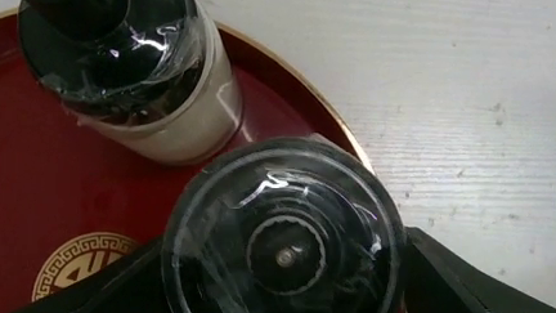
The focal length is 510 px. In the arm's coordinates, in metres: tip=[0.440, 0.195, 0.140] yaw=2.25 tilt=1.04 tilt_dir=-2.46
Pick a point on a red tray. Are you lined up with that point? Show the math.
Red tray: pixel (17, 201)
Spot straight below the gripper: (290, 242)
Error right in the image ≈ -0.146 m
Error up in the image ≈ 0.028 m
Image right, in the arm's axes = (cos(yaw), sin(yaw)) = (cos(2.25), sin(2.25)) = (-0.628, 0.778)
Image up, in the arm's axes = (-sin(yaw), cos(yaw)) = (-0.778, -0.628)
Move = error right × image right + error up × image up = -0.146 × (-0.628, 0.778) + 0.028 × (-0.778, -0.628) = (0.070, -0.131) m
Goal = tip + move = (0.440, 0.195) + (0.070, -0.131) = (0.510, 0.064) m
Length of the move = √(0.070² + (-0.131)²) = 0.149 m
Lined up (within 0.02 m)? 0.149 ≥ 0.02, so no
